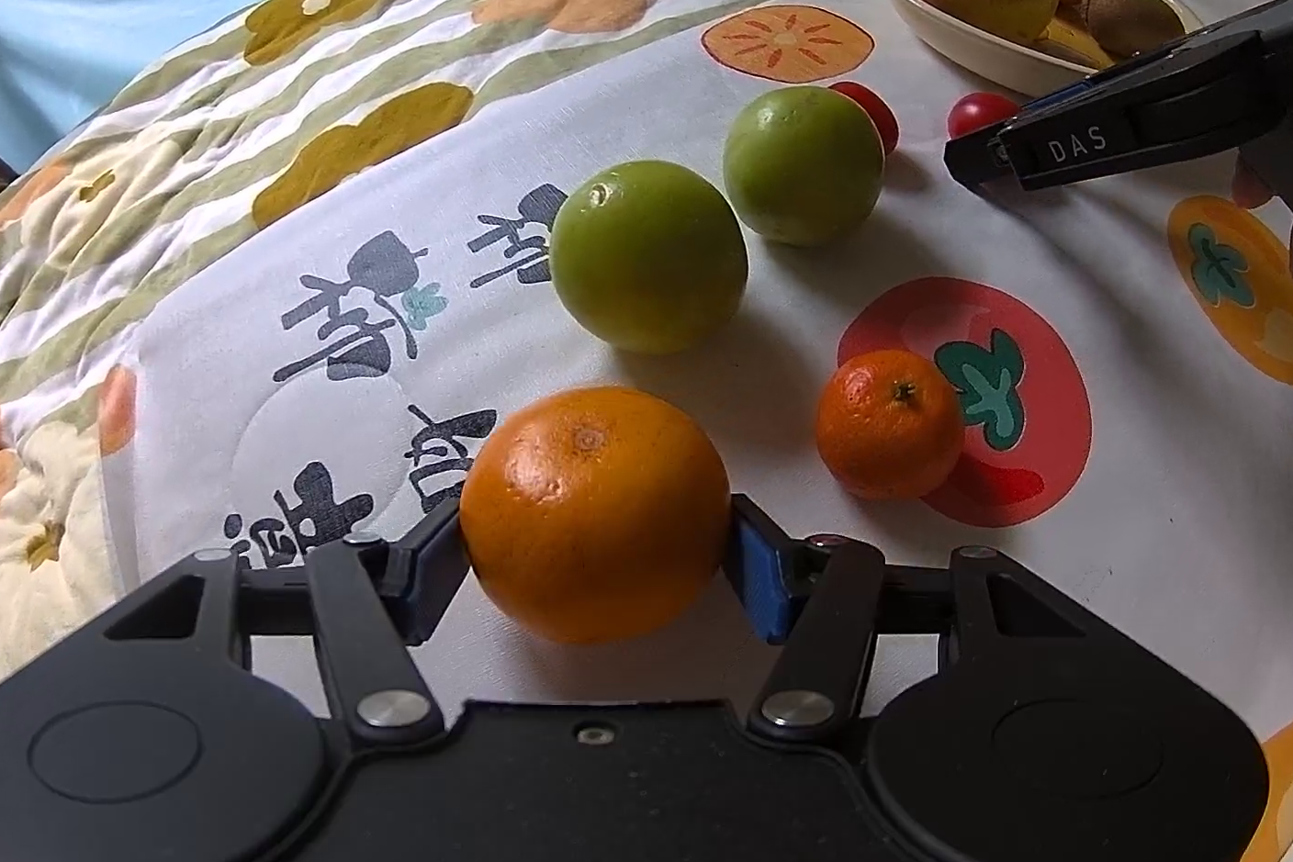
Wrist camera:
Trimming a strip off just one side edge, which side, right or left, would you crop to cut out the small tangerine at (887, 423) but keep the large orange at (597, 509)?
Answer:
right
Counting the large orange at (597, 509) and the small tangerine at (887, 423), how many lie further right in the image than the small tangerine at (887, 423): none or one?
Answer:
none
